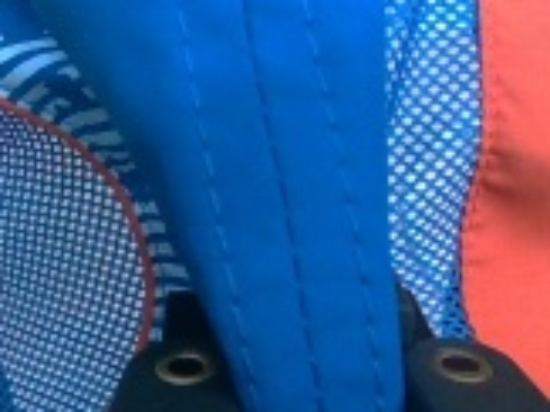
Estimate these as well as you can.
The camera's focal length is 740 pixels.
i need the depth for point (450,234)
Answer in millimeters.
Approximately 106 millimeters.
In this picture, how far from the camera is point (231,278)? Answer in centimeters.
Approximately 7.6 centimeters.
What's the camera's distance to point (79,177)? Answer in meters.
Approximately 0.099 meters.
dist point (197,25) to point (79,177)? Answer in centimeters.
Approximately 3.2 centimeters.
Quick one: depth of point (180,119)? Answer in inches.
Approximately 3.0 inches.
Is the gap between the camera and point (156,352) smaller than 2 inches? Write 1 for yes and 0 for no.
0
